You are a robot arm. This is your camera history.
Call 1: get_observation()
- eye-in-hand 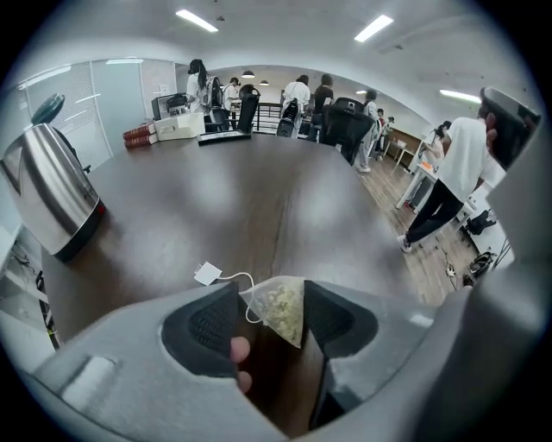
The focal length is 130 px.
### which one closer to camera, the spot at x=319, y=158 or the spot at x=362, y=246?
The spot at x=362, y=246

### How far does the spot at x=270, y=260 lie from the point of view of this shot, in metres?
0.131 m

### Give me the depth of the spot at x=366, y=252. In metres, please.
0.143 m

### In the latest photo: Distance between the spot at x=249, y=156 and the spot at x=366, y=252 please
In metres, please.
0.331 m

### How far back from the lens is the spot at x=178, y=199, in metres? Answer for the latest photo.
0.186 m

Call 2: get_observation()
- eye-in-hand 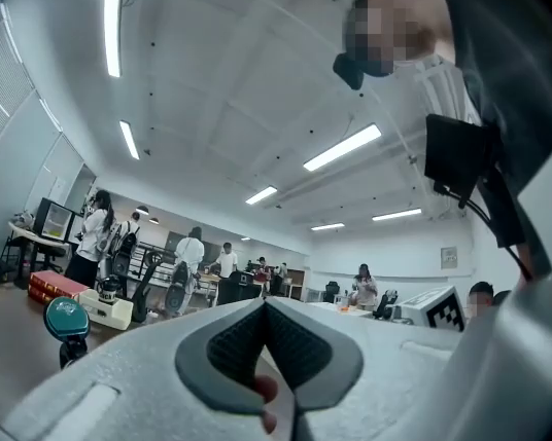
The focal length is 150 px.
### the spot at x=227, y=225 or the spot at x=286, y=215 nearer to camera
The spot at x=227, y=225

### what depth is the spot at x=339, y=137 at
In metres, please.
2.653 m

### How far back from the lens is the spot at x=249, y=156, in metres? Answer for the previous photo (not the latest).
0.324 m

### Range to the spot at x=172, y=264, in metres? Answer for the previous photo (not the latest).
0.115 m

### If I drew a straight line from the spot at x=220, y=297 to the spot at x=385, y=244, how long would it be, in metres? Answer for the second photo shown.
5.020 m

